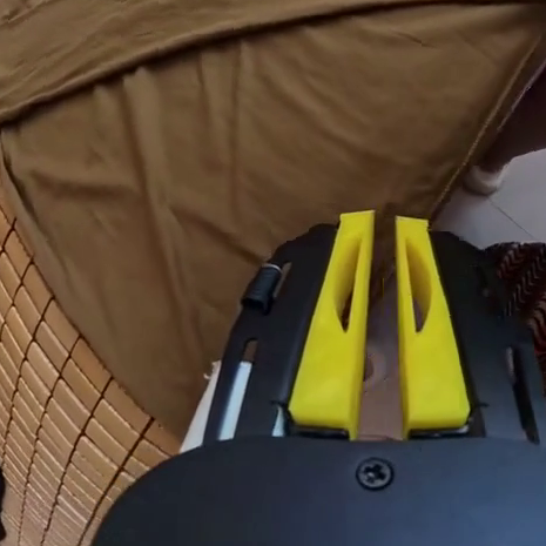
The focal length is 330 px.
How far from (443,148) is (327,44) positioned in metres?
0.094

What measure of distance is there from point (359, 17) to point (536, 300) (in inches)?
13.60

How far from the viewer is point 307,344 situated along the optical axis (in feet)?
0.262

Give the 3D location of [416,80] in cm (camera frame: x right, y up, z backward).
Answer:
(7.5, 10.9, -15.3)

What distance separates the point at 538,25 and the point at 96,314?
0.351m

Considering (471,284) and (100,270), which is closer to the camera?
(471,284)

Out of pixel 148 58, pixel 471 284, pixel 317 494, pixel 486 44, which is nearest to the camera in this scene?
pixel 317 494

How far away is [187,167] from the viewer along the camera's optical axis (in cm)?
18.6

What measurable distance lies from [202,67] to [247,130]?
0.056m

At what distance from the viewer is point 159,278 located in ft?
0.637

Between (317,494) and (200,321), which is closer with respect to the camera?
(317,494)

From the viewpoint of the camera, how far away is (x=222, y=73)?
0.589 feet

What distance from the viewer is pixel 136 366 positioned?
20.3 centimetres

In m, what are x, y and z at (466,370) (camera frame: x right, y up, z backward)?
(0.041, -0.023, -0.064)

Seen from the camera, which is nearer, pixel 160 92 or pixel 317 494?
pixel 317 494

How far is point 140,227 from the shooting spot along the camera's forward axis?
19.6 cm

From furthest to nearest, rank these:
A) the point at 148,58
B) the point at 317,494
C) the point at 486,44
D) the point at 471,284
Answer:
the point at 148,58, the point at 486,44, the point at 471,284, the point at 317,494

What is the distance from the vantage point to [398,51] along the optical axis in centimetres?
15.4

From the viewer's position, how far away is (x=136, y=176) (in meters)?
0.196

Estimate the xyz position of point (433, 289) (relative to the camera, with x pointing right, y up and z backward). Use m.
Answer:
(0.042, -0.005, -0.081)

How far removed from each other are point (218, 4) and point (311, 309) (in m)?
0.212

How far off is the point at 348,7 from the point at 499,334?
0.201 metres

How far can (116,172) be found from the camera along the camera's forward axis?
0.655ft
